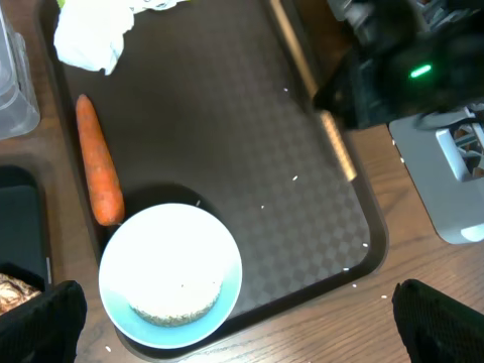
Query: With a tolerance of 4 centimetres, is the gripper pointed at the brown serving tray located at 222,147? True or false?
Result: false
Query: How far away along the pointing direction is the white bowl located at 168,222 from the gripper fingertips, in cm? No need to be exact. Write numbers in words.
Result: eighteen centimetres
Query: sideways offset the white bowl vs gripper
I need it in cm. No need to be exact. Write numbers in words.
Result: seven centimetres to the left
